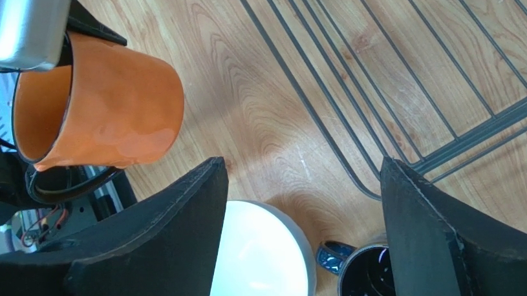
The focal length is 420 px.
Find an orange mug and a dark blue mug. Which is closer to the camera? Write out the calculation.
Orange mug: at (108, 112), depth: about 25.6 cm
Dark blue mug: at (376, 291), depth: about 29.4 cm
Depths: 25.6 < 29.4
Closer: orange mug
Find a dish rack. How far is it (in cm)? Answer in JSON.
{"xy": [478, 15], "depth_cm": 33.2}
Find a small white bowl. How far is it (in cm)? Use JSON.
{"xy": [259, 276], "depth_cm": 38.3}
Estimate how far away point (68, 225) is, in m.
0.468
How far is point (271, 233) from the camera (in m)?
0.375
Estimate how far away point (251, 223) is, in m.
0.373
